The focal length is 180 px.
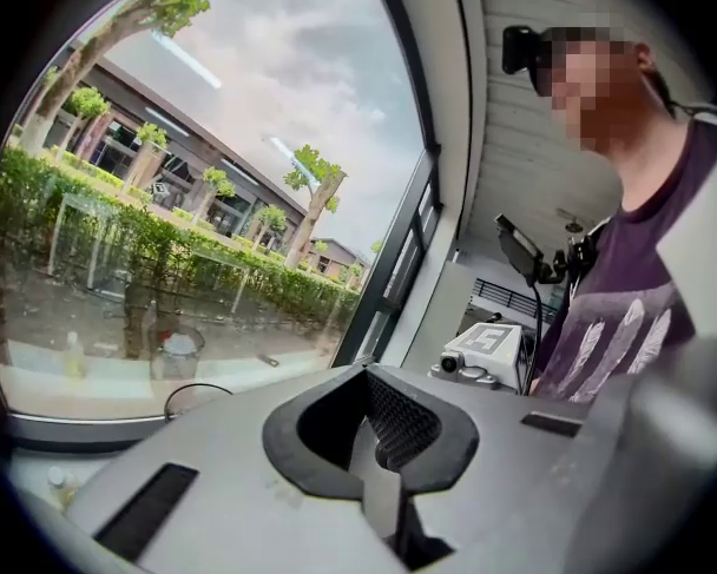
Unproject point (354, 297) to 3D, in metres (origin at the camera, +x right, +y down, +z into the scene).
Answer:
(-0.027, 0.069, 1.154)

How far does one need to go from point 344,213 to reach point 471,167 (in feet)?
4.541

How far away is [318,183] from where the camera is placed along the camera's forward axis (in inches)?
26.81

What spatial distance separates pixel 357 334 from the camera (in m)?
1.140

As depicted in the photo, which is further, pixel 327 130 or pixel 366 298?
pixel 366 298

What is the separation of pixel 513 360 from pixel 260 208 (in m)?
0.720

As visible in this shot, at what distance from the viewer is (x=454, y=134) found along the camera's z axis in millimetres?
986

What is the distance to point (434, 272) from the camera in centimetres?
183.9

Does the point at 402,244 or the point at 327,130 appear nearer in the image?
the point at 327,130

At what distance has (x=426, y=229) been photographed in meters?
1.903

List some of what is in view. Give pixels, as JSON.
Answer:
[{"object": "shirt", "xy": [623, 312]}]

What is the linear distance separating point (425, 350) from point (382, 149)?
181.7cm

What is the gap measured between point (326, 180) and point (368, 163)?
0.320 meters

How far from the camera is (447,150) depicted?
3.789ft

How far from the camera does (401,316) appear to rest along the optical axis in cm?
191.2

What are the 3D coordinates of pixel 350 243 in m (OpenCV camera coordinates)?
(-0.042, -0.241, 0.961)

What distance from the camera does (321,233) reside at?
0.793m

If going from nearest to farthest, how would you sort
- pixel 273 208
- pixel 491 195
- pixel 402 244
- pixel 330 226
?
pixel 273 208, pixel 330 226, pixel 402 244, pixel 491 195
